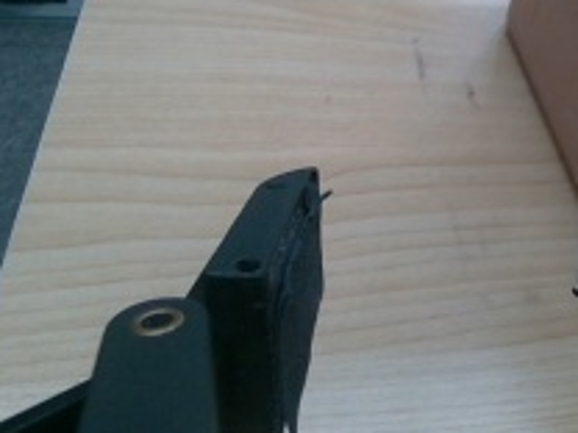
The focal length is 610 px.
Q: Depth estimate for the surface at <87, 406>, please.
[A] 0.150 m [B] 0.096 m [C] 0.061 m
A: C
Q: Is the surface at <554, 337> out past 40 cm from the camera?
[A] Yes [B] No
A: B
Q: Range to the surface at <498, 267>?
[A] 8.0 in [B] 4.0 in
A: A
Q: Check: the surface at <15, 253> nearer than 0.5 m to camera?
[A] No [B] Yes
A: B
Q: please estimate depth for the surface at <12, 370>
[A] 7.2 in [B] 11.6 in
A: A
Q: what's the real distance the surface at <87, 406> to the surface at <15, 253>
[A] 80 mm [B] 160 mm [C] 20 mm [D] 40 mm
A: B
